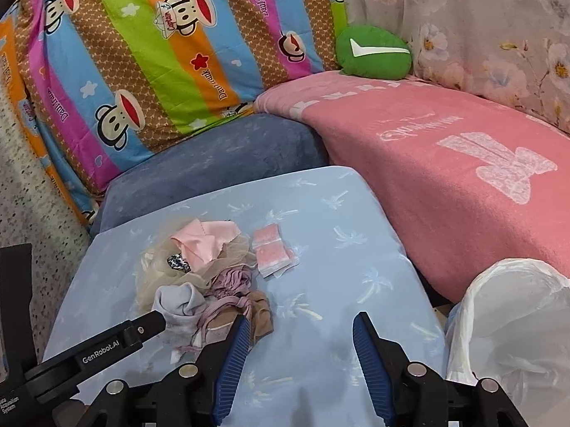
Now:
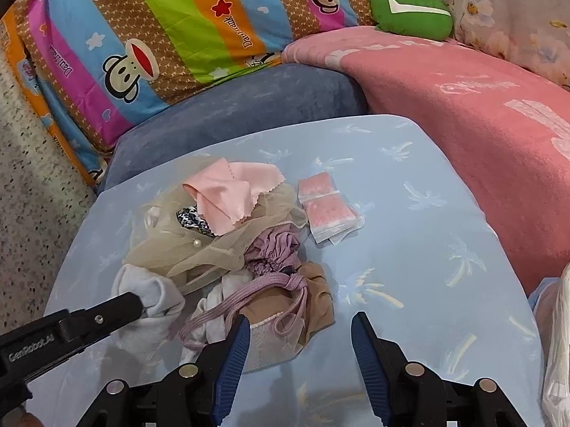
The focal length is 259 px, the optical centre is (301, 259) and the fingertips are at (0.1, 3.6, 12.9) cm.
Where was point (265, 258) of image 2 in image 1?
[224, 287]
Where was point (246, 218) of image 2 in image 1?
[213, 260]
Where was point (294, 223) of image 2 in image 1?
[247, 264]
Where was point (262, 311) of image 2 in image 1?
[222, 321]
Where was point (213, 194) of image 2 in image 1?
[191, 245]
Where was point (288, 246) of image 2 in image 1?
[239, 279]
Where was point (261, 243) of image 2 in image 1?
[222, 277]
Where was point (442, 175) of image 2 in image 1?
[368, 217]
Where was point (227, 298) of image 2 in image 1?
[200, 312]
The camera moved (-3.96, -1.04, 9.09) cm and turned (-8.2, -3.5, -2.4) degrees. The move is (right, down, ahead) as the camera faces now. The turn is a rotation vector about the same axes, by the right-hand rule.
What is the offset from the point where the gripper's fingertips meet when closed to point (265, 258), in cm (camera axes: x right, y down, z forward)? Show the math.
Same point in image 1: (224, 287)
Lens distortion: too large to triangulate
Depth by eye ≈ 17.3 cm
Right of the camera = (x - centre x) · depth / focal length = (265 - 301) · 17.3 / 259 = -2.4 cm
Down from the camera = (y - centre y) · depth / focal length = (258 - 259) · 17.3 / 259 = -0.1 cm
Offset = (right, down, depth) - fingertips = (-2.4, -0.1, 17.3) - (0.1, 3.6, 12.9) = (-2.5, -3.7, 4.4) cm
Between the fingers? no
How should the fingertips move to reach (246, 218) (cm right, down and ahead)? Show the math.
Same point in image 1: (213, 260)
Lens distortion: too large to triangulate
Depth by eye ≈ 17.5 cm
Right of the camera = (x - centre x) · depth / focal length = (246 - 301) · 17.5 / 259 = -3.7 cm
Down from the camera = (y - centre y) · depth / focal length = (218 - 259) · 17.5 / 259 = -2.8 cm
Offset = (right, down, depth) - fingertips = (-3.7, -2.8, 17.5) - (0.1, 3.6, 12.9) = (-3.8, -6.4, 4.6) cm
Between the fingers? no
